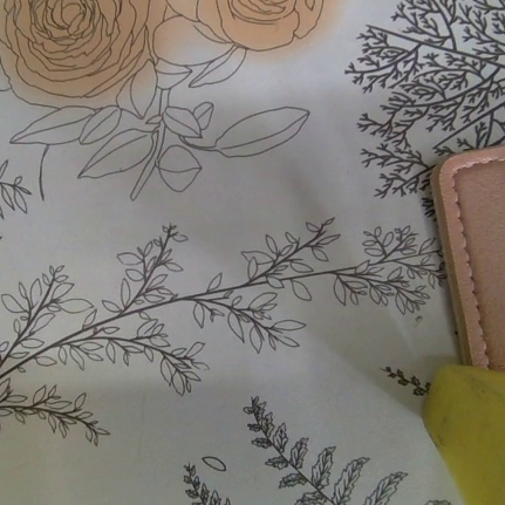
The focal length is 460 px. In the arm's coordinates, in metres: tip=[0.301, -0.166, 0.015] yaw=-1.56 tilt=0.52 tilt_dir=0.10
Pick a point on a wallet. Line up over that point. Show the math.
Wallet: at (500, 197)
Spot straight below the gripper: (207, 388)
Offset right in the picture ≈ 0.058 m
Offset up in the picture ≈ 0.038 m
Picture right, in the arm's axes = (cos(yaw), sin(yaw)) = (cos(-1.56), sin(-1.56)) = (0.011, -1.000)
Picture up, in the arm's axes = (-sin(yaw), cos(yaw)) = (1.000, 0.011)
Move = offset right × picture right + offset up × picture up = 0.058 × (0.011, -1.000) + 0.038 × (1.000, 0.011) = (0.039, -0.058) m
New position = tip + move = (0.301, -0.166) + (0.039, -0.058) = (0.340, -0.224) m
Length of the move = √(0.039² + (-0.058)²) = 0.070 m
Lined up before moving (within 0.02 m)? 0.070 ≥ 0.02, so no
